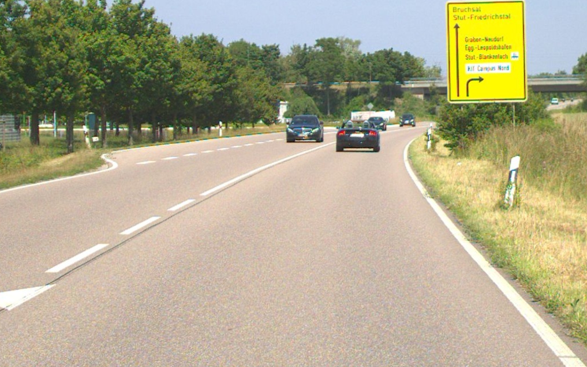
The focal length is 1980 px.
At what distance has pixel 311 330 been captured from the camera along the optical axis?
14023 mm

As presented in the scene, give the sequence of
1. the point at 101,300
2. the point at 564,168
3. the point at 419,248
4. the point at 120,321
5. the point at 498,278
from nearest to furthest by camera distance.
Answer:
the point at 120,321 < the point at 101,300 < the point at 498,278 < the point at 419,248 < the point at 564,168

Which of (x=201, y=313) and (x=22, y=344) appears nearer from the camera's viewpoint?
(x=22, y=344)

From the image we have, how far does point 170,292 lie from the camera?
16.8m

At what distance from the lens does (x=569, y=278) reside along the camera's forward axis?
17.4 metres

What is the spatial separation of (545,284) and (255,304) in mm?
2866

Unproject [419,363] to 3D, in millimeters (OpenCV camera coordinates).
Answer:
(769, 1095, 12089)

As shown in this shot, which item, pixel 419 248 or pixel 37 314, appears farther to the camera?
pixel 419 248

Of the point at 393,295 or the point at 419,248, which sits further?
the point at 419,248

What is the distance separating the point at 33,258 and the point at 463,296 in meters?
5.49

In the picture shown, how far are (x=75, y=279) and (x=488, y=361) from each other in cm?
648

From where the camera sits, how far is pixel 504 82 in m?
68.5

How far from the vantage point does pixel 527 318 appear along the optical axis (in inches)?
582

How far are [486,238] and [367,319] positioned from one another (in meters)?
9.33

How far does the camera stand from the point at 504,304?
1583 cm

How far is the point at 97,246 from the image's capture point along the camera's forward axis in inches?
882

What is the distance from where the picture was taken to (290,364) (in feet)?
39.6

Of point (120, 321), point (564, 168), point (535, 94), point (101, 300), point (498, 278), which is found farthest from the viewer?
point (535, 94)

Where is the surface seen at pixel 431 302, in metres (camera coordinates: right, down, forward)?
(1.12, 0.96, 16.00)

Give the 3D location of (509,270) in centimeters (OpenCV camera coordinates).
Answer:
(210, 84, 1924)

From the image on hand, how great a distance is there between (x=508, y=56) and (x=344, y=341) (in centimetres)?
5587

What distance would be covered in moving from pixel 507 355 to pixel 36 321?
12.1 feet

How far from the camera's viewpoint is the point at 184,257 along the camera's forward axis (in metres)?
20.6
